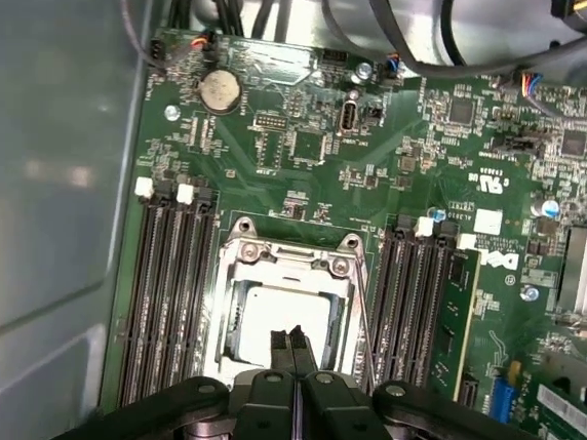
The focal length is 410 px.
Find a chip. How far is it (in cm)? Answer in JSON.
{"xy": [574, 142], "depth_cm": 20.2}
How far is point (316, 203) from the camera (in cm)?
20.9
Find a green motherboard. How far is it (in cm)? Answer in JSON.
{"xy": [463, 189], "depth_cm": 20.6}
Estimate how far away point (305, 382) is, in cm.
11.5
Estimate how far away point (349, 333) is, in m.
0.21
